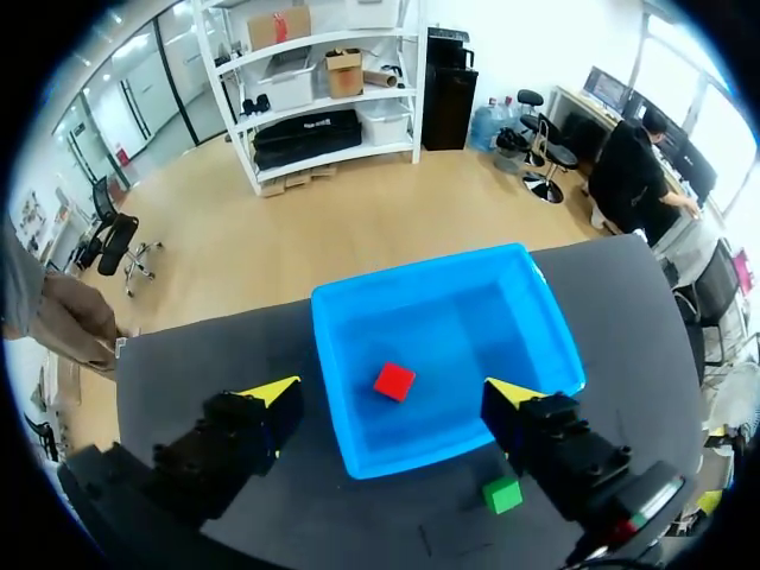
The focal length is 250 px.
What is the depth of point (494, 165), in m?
1.607
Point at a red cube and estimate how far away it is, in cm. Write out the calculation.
Position in the image: (394, 380)
Opposite edges: (379, 374), (409, 389)
Apparent size = sqrt((409 - 379)^2 + (389 - 374)^2) = 34 px
Physical size ≈ 3.0 cm
Depth = focal length * physical size / apparent size = 250 * 3.0 / 34 = 22.1 cm
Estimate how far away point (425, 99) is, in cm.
131.0
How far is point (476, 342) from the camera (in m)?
0.264
